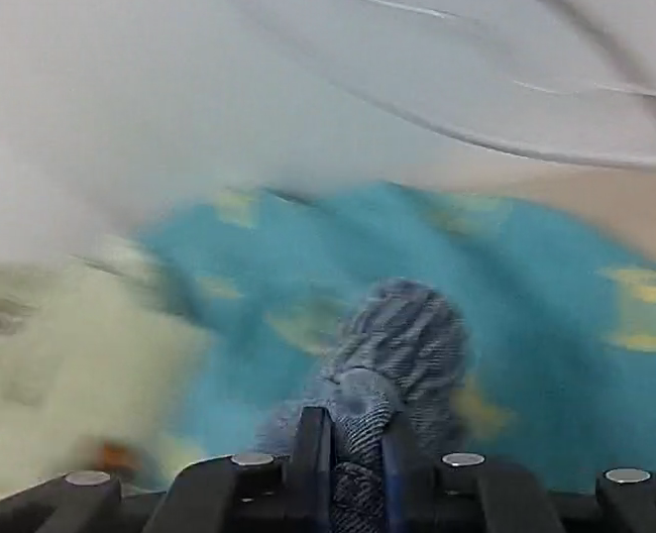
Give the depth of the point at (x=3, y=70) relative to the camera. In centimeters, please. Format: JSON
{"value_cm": 82.8}
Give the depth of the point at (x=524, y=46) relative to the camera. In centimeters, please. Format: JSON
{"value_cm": 36.5}
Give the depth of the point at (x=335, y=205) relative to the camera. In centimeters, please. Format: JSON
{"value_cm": 56.9}
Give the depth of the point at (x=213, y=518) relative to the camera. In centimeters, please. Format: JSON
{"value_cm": 8.1}
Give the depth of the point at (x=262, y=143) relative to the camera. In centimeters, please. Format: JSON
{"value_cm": 64.7}
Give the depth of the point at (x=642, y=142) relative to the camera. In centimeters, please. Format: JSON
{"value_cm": 37.7}
